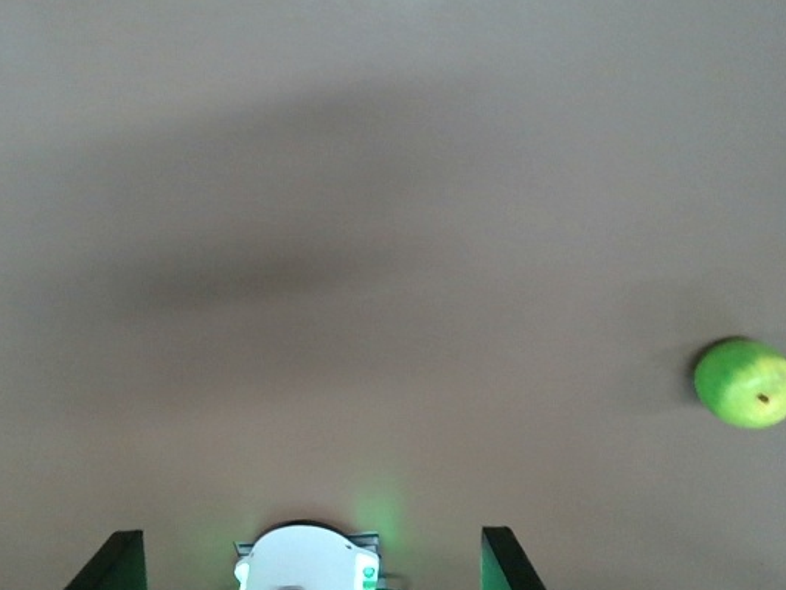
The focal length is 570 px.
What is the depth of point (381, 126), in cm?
47.7
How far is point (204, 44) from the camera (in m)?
0.452
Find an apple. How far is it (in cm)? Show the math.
Pixel: (746, 381)
Endpoints: (715, 415), (778, 352)
Size in pixels = √((778 − 715)² + (415 − 352)²) = 89 px
Real size ≈ 7.8 cm
Distance from the camera = focal length × real size / size in pixels = 570 × 7.8 / 89 = 50.0 cm
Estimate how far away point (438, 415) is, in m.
0.623
